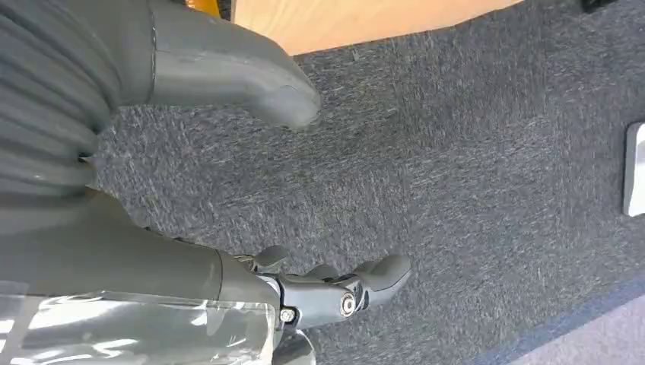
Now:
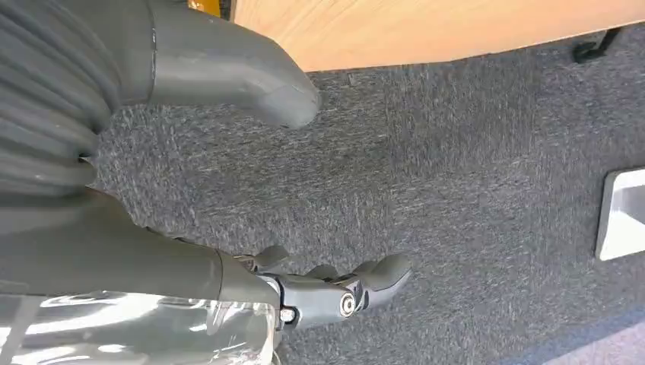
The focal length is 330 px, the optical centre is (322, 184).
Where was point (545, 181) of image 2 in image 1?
[564, 140]
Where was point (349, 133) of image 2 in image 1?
[358, 110]
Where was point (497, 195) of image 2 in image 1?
[515, 159]
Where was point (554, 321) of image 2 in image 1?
[585, 283]
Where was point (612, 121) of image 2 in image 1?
[629, 70]
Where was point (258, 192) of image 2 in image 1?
[273, 179]
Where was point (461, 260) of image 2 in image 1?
[484, 229]
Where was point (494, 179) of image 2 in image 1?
[511, 143]
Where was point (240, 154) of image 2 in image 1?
[252, 143]
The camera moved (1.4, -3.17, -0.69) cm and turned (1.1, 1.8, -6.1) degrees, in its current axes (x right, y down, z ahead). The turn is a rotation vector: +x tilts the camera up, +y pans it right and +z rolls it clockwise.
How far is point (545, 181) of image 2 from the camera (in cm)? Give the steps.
Match in image 1: (564, 140)
Lens distortion: small
With the camera's turn undone = (564, 140) rotated by (-1.1, -1.8, 6.1) degrees = (551, 172)
Shift in y = 172 - 181 = -9 px, too small to triangulate
Depth by eye: about 112.7 cm
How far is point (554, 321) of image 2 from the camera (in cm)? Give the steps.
Match in image 1: (585, 283)
Lens distortion: small
With the camera's turn undone = (585, 283) rotated by (-1.1, -1.8, 6.1) degrees = (558, 314)
Shift in y = 314 - 321 = -7 px, too small to triangulate
Depth by eye: about 130.5 cm
